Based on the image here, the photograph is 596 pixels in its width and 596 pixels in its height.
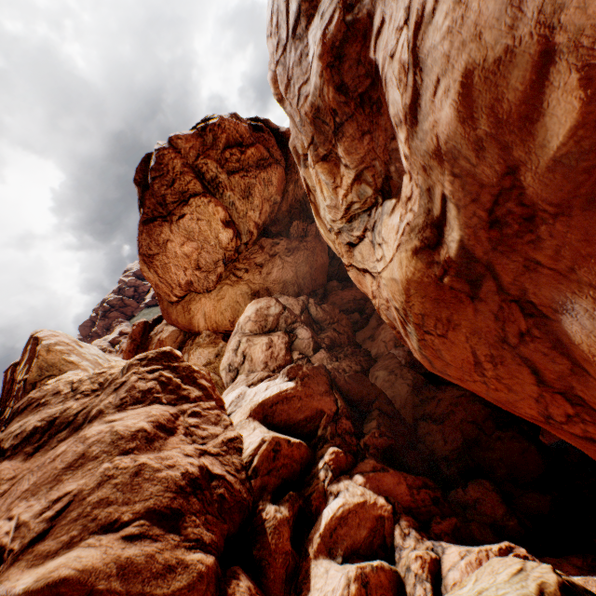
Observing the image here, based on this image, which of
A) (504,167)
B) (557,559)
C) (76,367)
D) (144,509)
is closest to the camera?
(504,167)

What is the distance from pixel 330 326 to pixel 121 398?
75.8 feet

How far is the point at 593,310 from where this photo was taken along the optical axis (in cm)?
525

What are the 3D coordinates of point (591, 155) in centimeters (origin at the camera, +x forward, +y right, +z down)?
(379, 374, -181)

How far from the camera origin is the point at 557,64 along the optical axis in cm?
355

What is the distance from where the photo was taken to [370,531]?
1306 cm

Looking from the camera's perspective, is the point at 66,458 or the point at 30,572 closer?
the point at 30,572

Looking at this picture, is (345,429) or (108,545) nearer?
(108,545)

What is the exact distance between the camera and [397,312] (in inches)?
422

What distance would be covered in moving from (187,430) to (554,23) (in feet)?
60.3

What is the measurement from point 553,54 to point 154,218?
35.4m

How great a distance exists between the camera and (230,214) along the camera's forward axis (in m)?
32.4

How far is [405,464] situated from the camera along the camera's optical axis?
56.1ft

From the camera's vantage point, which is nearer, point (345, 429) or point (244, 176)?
point (345, 429)

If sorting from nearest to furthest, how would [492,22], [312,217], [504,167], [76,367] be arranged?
1. [492,22]
2. [504,167]
3. [76,367]
4. [312,217]

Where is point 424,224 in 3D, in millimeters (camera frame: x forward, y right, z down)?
(8250, 3493, -2024)

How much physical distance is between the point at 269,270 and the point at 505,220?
33.3 meters

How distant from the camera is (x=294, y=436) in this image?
17.3 metres

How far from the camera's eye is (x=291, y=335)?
31.1 metres

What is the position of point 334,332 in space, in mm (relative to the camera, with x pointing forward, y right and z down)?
(34750, 4289, 4072)

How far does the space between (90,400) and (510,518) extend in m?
23.7

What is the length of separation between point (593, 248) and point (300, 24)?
469 inches

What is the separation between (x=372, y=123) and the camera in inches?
370
